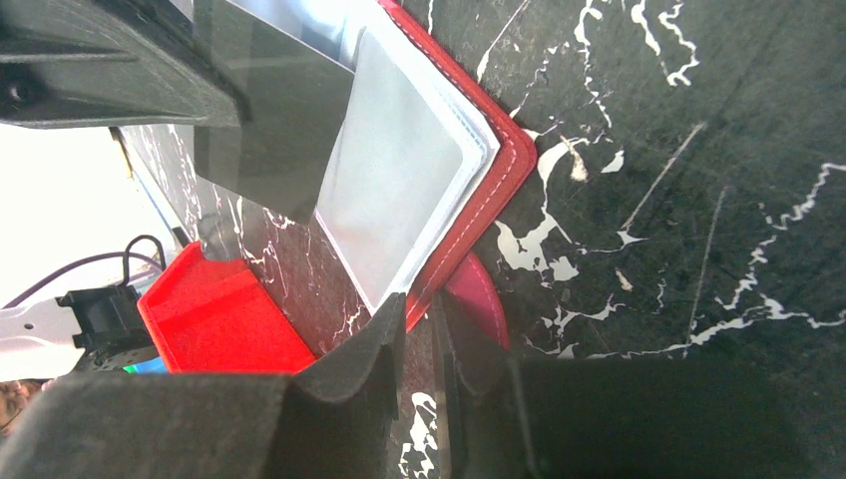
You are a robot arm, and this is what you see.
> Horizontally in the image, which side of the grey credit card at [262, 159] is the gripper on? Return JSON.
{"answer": "right"}
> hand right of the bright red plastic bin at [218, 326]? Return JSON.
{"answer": true}
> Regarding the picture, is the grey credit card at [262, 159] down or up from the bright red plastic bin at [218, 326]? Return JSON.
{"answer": "up"}
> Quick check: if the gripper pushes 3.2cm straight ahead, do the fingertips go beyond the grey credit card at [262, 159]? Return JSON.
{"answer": false}
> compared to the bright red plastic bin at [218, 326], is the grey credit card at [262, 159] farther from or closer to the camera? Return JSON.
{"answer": "closer"}
